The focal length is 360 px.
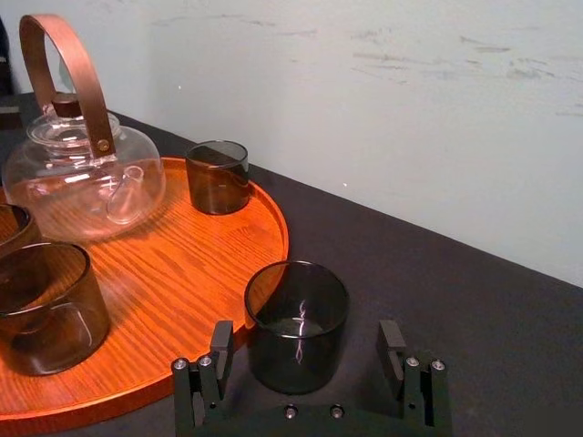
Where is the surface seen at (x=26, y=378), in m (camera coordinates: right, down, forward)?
(-0.168, 0.097, 0.223)

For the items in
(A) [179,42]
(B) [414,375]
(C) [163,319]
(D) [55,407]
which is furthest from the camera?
(A) [179,42]

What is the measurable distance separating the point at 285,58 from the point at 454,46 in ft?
0.596

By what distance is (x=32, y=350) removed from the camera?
0.692ft

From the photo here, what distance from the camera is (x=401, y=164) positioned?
0.379 m

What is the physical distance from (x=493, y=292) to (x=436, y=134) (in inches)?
6.09

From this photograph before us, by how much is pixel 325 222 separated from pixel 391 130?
0.385 feet

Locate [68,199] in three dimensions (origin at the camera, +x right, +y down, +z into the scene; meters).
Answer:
(-0.191, -0.021, 0.302)

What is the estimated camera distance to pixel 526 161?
31.0 centimetres

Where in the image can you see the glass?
[295,323]

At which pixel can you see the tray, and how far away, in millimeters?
(191, 264), 317 millimeters

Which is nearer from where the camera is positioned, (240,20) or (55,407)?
(55,407)

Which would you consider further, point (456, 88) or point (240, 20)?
point (240, 20)

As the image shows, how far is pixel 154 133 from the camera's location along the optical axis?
0.578 metres

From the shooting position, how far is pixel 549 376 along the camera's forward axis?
0.242m

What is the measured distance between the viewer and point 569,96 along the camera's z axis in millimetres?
275

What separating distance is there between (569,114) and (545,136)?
0.022 metres

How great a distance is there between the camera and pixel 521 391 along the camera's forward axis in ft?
0.764

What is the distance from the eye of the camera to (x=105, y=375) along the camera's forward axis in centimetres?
22.6
